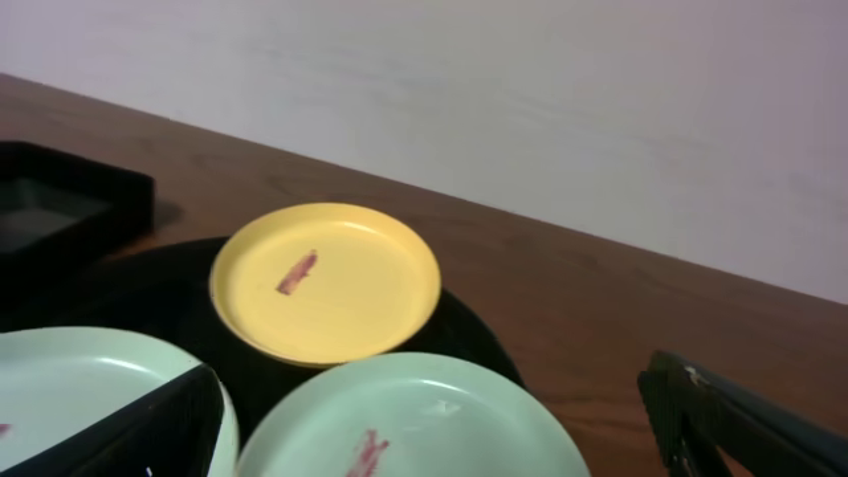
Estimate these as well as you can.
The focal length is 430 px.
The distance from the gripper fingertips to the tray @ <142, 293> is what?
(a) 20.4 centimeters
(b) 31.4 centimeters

b

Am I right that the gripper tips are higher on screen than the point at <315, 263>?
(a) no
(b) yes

a

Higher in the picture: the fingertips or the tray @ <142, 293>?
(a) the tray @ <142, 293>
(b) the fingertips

a

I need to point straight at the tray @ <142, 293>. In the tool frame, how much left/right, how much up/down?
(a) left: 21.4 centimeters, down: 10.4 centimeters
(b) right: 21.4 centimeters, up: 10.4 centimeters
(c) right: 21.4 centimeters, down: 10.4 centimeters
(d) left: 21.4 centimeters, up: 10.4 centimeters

a

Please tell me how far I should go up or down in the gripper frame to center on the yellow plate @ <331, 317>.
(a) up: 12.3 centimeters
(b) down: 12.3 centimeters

b

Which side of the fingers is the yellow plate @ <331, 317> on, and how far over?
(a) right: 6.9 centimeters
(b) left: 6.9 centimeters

b

